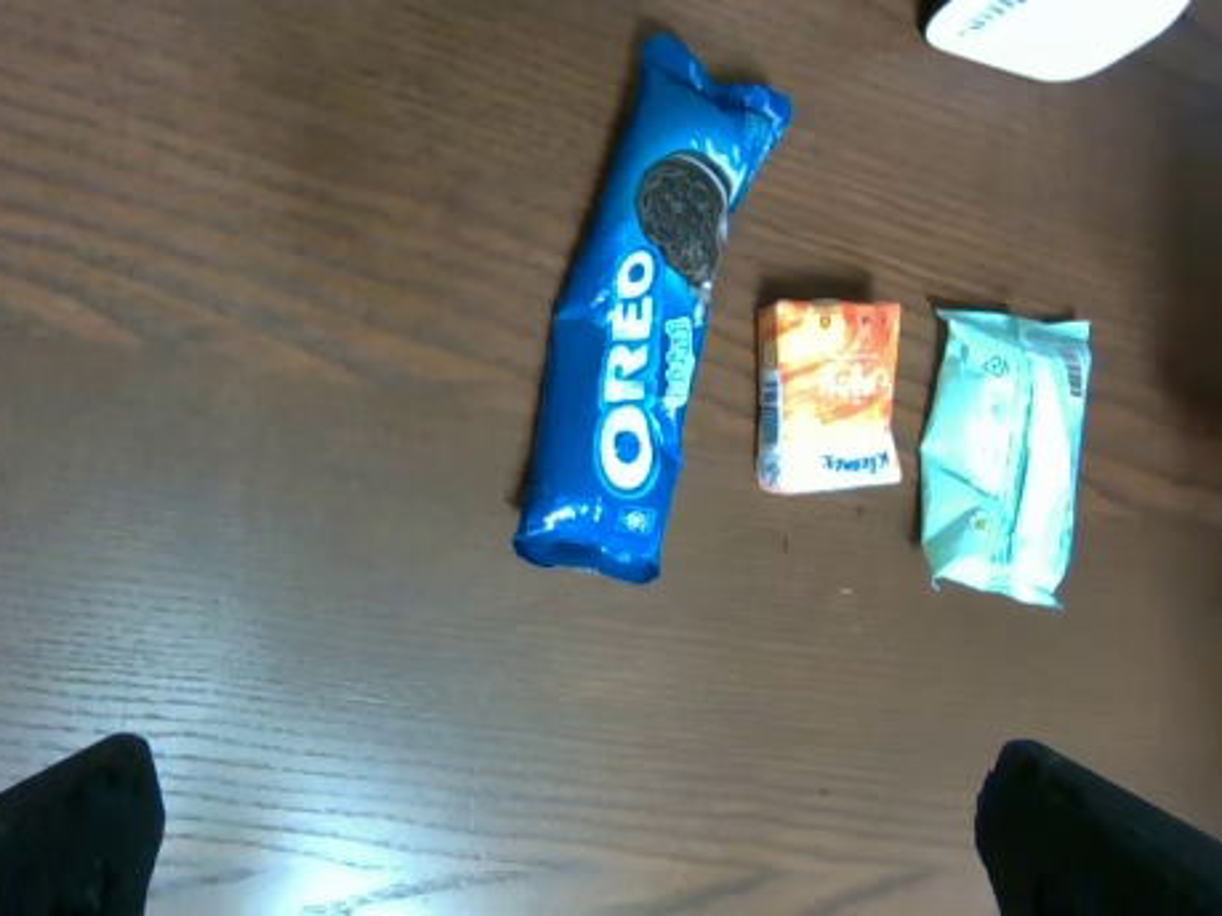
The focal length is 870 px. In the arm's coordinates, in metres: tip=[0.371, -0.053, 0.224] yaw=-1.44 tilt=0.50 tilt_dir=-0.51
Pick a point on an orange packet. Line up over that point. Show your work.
Orange packet: at (829, 342)
Going straight down, the gripper lands at: (366, 536)
Gap right in the picture ≈ 0.170 m
Gap up in the picture ≈ 0.074 m
Picture right, in the arm's axes = (cos(yaw), sin(yaw)) = (cos(-1.44), sin(-1.44)) = (0.130, -0.991)
Picture up, in the arm's axes = (-sin(yaw), cos(yaw)) = (0.991, 0.130)
Move = gap right × picture right + gap up × picture up = 0.170 × (0.130, -0.991) + 0.074 × (0.991, 0.130) = (0.095, -0.159) m
Goal = tip + move = (0.371, -0.053) + (0.095, -0.159) = (0.466, -0.212) m
Distance to move = √(0.095² + (-0.159)²) = 0.185 m
Lined up already (within 0.02 m)? 0.185 ≥ 0.02, so no
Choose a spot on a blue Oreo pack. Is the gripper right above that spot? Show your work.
Blue Oreo pack: at (704, 131)
Going straight down, the gripper lands at: (366, 536)
Gap right in the picture ≈ 0.116 m
Gap up in the picture ≈ 0.147 m
Picture right, in the arm's axes = (cos(yaw), sin(yaw)) = (cos(-1.44), sin(-1.44)) = (0.130, -0.991)
Picture up, in the arm's axes = (-sin(yaw), cos(yaw)) = (0.991, 0.130)
Move = gap right × picture right + gap up × picture up = 0.116 × (0.130, -0.991) + 0.147 × (0.991, 0.130) = (0.161, -0.096) m
Goal = tip + move = (0.371, -0.053) + (0.161, -0.096) = (0.532, -0.149) m
Distance to move = √(0.161² + (-0.096)²) = 0.187 m
Lined up (within 0.02 m)? 0.187 ≥ 0.02, so no
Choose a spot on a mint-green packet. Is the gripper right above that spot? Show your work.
Mint-green packet: at (999, 448)
Going straight down, the gripper lands at: (366, 536)
Gap right in the picture ≈ 0.256 m
Gap up in the picture ≈ 0.034 m
Picture right, in the arm's axes = (cos(yaw), sin(yaw)) = (cos(-1.44), sin(-1.44)) = (0.130, -0.991)
Picture up, in the arm's axes = (-sin(yaw), cos(yaw)) = (0.991, 0.130)
Move = gap right × picture right + gap up × picture up = 0.256 × (0.130, -0.991) + 0.034 × (0.991, 0.130) = (0.067, -0.249) m
Goal = tip + move = (0.371, -0.053) + (0.067, -0.249) = (0.438, -0.302) m
Distance to move = √(0.067² + (-0.249)²) = 0.258 m
Lined up (within 0.02 m)? 0.258 ≥ 0.02, so no
